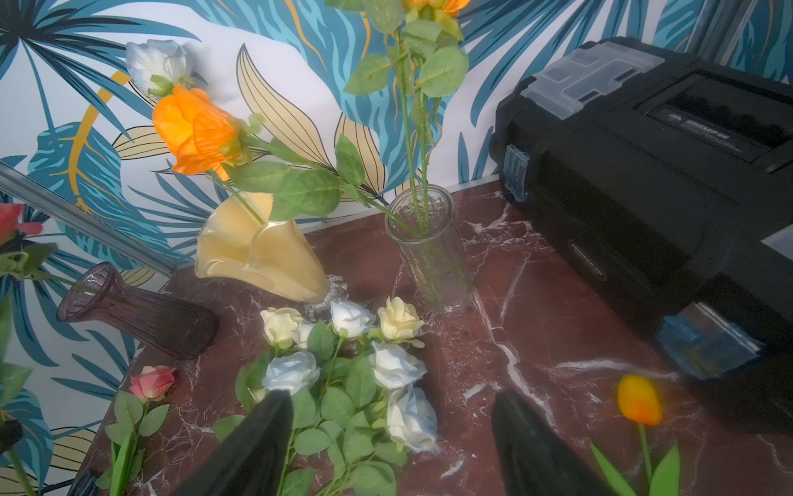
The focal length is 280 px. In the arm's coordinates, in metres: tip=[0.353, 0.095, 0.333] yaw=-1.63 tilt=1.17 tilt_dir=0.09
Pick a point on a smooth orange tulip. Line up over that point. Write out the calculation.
Smooth orange tulip: pixel (637, 398)
Going straight down, the gripper lands at: (482, 463)
Error right in the image: about 0.170 m
Error up in the image: about 0.048 m
Image right, in the arm's axes = (cos(yaw), sin(yaw)) = (cos(-1.63), sin(-1.63)) = (-0.059, -0.998)
Image up, in the arm's axes = (-sin(yaw), cos(yaw)) = (0.998, -0.059)
Move = error right * image right + error up * image up = 0.170 * (-0.059, -0.998) + 0.048 * (0.998, -0.059) = (0.038, -0.172) m
New position = tip + move = (0.353, 0.095) + (0.038, -0.172) = (0.391, -0.077) m
Distance to move = sqrt(0.038^2 + (-0.172)^2) = 0.176 m
Already lined up (within 0.02 m)? 0.176 >= 0.02, so no
